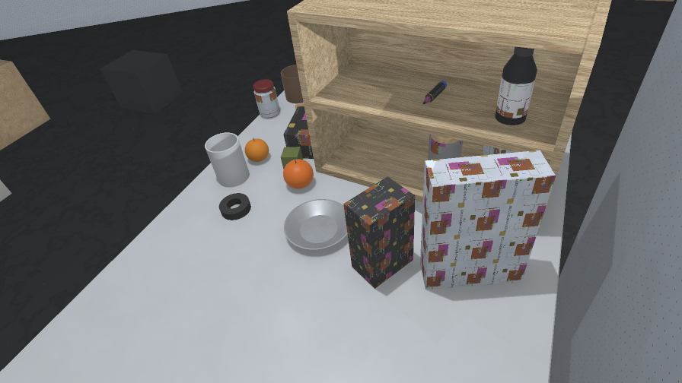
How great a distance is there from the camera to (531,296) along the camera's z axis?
70.9 cm

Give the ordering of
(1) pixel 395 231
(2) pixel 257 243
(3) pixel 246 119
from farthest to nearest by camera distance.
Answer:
(3) pixel 246 119
(2) pixel 257 243
(1) pixel 395 231

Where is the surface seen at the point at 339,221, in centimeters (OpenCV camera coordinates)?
(-0.4, 6.3, 87.3)

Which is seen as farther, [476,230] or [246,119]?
[246,119]

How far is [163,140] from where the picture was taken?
232.8 cm

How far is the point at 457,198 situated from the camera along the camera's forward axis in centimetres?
59.0

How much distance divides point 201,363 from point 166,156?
1745 mm

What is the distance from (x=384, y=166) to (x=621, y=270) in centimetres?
50.5

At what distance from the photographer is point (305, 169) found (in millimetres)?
935

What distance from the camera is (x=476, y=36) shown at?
619 mm

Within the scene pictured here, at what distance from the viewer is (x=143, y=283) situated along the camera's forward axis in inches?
31.98

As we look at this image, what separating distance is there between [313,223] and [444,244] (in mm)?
316

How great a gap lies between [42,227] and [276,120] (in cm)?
141.1

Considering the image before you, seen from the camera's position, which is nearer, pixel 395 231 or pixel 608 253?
pixel 395 231

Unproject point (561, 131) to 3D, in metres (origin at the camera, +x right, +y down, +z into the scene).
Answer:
(0.341, -0.094, 0.647)

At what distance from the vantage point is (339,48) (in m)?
0.919

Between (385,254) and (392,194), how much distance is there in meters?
0.109

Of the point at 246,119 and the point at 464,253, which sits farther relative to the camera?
the point at 246,119

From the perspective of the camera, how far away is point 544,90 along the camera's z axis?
810 millimetres

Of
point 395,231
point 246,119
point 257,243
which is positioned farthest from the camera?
point 246,119

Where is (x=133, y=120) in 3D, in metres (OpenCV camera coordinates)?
(-1.256, -0.431, 2.529)

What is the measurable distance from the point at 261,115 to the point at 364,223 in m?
0.680

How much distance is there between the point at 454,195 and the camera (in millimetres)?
586
